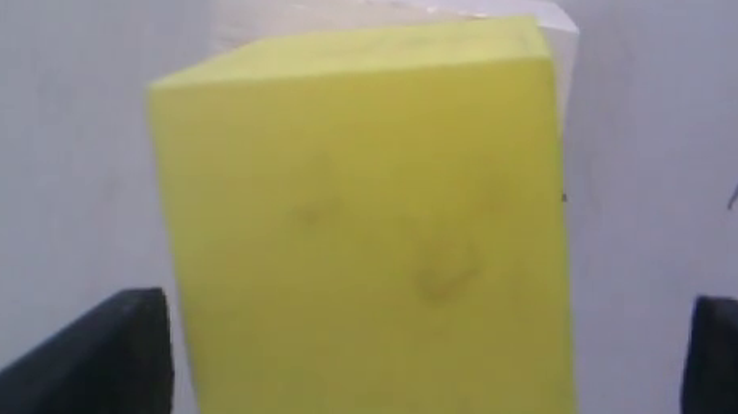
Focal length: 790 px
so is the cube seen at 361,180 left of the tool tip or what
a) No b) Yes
b
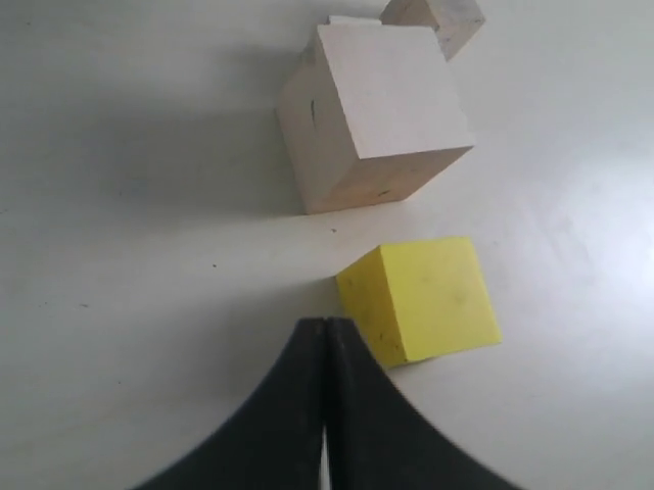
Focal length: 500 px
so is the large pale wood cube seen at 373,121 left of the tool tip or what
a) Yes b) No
b
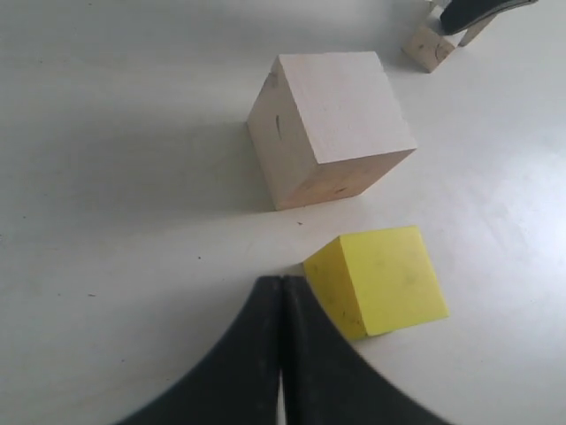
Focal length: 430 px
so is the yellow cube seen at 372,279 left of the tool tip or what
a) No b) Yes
a
